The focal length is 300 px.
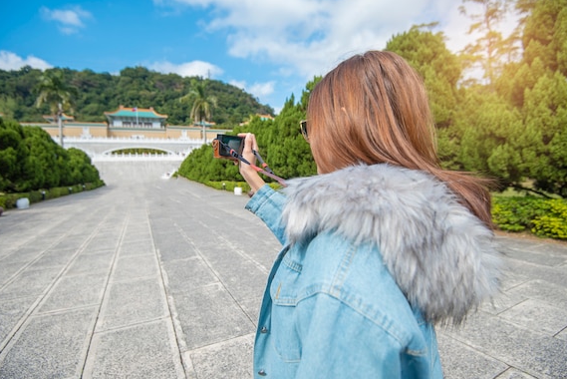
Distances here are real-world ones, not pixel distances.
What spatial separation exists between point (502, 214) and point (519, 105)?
7.00 feet

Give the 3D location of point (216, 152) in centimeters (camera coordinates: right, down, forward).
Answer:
(-30, -17, 133)

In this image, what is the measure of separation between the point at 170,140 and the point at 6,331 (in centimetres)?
4974

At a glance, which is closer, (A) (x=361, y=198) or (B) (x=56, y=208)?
(A) (x=361, y=198)

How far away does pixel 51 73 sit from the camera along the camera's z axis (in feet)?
85.2

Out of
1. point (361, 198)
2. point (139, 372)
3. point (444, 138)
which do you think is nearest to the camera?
point (361, 198)

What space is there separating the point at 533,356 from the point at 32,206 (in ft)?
50.8

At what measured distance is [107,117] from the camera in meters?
55.3

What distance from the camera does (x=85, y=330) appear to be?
2.62m

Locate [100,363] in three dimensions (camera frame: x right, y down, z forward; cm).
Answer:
(-133, 126, 217)

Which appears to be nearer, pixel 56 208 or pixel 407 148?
pixel 407 148

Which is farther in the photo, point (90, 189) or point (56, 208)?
point (90, 189)

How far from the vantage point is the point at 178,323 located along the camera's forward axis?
2.71 meters

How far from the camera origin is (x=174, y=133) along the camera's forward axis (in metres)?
53.1

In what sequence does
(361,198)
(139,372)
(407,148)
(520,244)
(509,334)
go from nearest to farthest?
(361,198)
(407,148)
(139,372)
(509,334)
(520,244)

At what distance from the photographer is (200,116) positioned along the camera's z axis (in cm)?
3477

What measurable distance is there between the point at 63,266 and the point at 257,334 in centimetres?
471

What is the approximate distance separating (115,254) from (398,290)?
5421mm

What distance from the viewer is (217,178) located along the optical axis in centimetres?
1954

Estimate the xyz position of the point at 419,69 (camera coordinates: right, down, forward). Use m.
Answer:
(3.38, -3.00, 7.41)

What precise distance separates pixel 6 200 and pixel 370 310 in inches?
585

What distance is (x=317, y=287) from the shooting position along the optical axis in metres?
0.58

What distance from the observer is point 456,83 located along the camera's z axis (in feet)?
24.5
